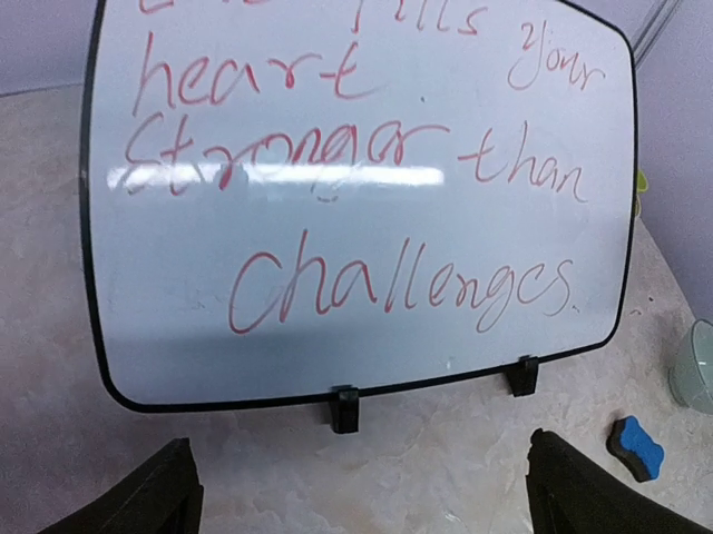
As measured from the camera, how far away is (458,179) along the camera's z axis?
9.23 inches

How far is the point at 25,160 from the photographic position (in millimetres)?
296

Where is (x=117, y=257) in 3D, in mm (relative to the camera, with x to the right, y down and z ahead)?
(-127, -5, 183)

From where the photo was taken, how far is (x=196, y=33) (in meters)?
0.17

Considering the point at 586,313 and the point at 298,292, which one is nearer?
the point at 298,292

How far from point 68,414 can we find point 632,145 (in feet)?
1.61

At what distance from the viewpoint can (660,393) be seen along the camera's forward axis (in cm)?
34.0

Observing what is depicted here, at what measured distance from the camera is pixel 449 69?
21.8cm

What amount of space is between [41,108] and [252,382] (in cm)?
43.0

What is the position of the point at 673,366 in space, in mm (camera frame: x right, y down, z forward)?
(365, 114, 342)

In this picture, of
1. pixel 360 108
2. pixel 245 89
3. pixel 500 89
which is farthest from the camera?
pixel 500 89

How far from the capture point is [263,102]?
191mm

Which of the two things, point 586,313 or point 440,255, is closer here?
point 440,255

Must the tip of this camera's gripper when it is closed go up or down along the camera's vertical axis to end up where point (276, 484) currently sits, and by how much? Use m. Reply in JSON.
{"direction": "down", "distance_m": 0.086}

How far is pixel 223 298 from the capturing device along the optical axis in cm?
20.6

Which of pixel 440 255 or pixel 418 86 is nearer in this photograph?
pixel 418 86

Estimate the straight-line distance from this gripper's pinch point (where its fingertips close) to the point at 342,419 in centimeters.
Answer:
14.8

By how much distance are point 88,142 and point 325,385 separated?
0.20 m

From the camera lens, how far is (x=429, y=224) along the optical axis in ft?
0.77

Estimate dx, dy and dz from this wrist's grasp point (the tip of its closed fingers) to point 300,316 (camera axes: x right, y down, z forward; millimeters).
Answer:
(-34, -23, 127)

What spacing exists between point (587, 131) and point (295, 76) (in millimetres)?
226

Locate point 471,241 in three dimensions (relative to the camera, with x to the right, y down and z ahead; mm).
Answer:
(74, -17, 246)

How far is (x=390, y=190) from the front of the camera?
0.22 metres

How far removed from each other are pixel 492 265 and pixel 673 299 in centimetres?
41.5

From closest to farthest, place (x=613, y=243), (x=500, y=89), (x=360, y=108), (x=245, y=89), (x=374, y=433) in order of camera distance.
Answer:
(x=245, y=89)
(x=360, y=108)
(x=500, y=89)
(x=374, y=433)
(x=613, y=243)

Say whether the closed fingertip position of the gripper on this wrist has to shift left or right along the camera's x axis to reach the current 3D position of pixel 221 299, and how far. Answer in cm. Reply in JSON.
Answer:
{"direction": "left", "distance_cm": 7.5}

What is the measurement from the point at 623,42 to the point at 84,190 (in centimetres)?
43.0
